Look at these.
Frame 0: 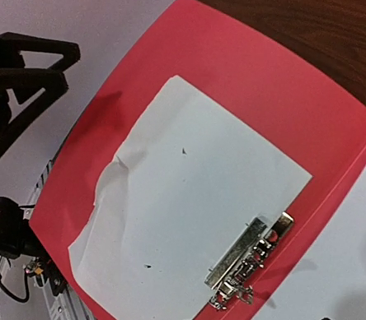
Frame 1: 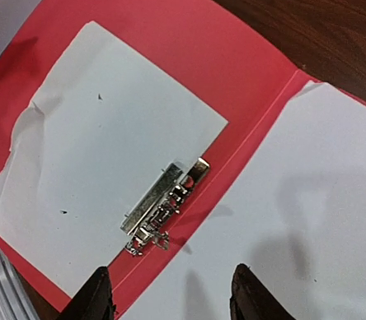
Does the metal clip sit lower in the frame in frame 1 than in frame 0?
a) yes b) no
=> b
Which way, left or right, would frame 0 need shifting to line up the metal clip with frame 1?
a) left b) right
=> a
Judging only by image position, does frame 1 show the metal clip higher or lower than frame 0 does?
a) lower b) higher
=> b
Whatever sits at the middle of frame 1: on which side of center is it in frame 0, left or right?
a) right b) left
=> a
